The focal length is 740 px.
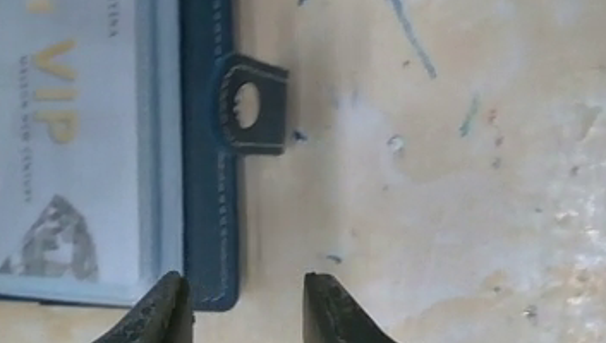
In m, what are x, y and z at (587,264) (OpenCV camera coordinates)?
(0.073, 0.024, 0.194)

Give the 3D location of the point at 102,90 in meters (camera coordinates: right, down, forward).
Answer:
(-0.051, -0.021, 0.186)

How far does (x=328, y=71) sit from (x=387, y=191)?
0.04 m

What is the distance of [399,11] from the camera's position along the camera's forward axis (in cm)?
19.2

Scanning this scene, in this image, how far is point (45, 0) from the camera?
0.19 m

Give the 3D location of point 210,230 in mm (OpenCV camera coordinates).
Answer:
(-24, 15, 193)

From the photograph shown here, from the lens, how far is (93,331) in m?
0.21

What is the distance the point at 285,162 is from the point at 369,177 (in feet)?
0.07

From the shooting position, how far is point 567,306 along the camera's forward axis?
19.6 centimetres

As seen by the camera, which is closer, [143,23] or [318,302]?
[318,302]

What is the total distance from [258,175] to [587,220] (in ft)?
0.28

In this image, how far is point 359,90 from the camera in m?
0.20

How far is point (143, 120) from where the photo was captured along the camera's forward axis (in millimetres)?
186

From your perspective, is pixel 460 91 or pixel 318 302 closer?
pixel 318 302

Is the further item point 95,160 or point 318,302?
point 95,160

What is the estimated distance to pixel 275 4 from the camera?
0.20m

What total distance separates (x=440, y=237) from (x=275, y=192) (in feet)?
0.15

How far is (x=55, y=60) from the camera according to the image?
189mm

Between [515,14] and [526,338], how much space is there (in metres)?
0.08

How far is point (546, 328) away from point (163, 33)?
12.5 centimetres

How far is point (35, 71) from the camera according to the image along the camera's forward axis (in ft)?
0.62
